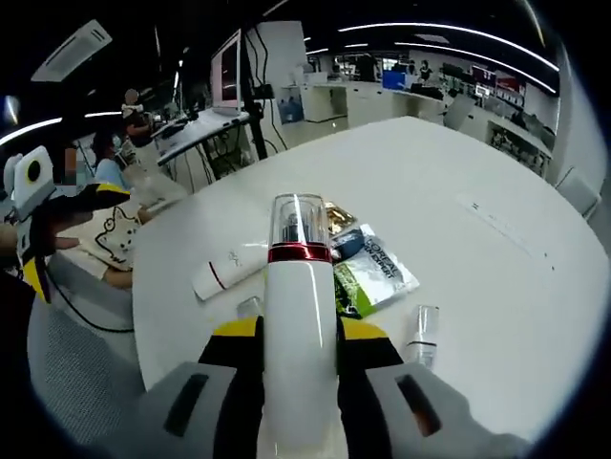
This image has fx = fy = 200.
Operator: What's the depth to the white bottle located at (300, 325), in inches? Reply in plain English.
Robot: The estimated depth of the white bottle located at (300, 325) from the camera is 3.5 in.
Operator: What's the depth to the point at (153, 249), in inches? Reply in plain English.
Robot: The estimated depth of the point at (153, 249) from the camera is 13.0 in.
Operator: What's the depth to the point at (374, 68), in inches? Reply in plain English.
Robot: The estimated depth of the point at (374, 68) from the camera is 127.9 in.
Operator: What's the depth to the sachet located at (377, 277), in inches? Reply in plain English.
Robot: The estimated depth of the sachet located at (377, 277) from the camera is 8.8 in.
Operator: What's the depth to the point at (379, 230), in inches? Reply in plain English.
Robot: The estimated depth of the point at (379, 230) from the camera is 11.1 in.
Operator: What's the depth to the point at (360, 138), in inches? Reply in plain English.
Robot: The estimated depth of the point at (360, 138) from the camera is 22.5 in.
